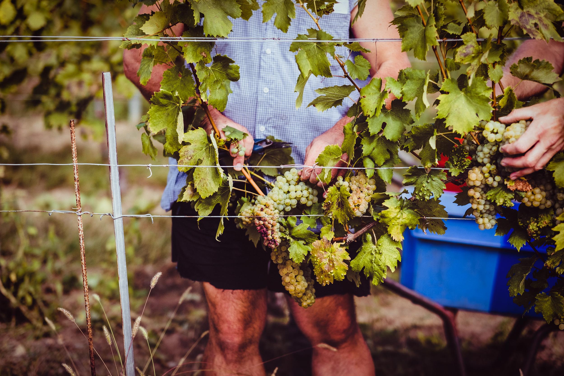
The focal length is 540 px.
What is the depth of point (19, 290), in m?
1.868
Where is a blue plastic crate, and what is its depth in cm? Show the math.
Pixel: (462, 265)
Endpoints: (404, 241), (539, 314)
Span in pixels = sqrt((539 - 404)**2 + (314 - 241)**2) = 153 px
True span ~ 41.4 cm
Distance from the camera = focal length * true span / span in pixels = 540 * 41.4 / 153 = 146.1 cm
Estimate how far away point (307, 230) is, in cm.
101.1
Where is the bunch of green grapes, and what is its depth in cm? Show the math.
Pixel: (294, 277)
Endpoints: (276, 247), (311, 304)
Span in pixels = sqrt((311 - 276)**2 + (304 - 247)**2) = 67 px
True span ~ 13.4 cm
Distance from the camera = focal length * true span / span in pixels = 540 * 13.4 / 67 = 108.0 cm
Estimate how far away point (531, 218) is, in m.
0.933
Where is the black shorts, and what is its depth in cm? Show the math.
Pixel: (234, 256)
Endpoints: (172, 236), (368, 294)
Span in pixels = sqrt((368 - 172)**2 + (294 - 236)**2) = 204 px
True span ~ 48.2 cm
Distance from the camera = focal length * true span / span in pixels = 540 * 48.2 / 204 = 127.6 cm
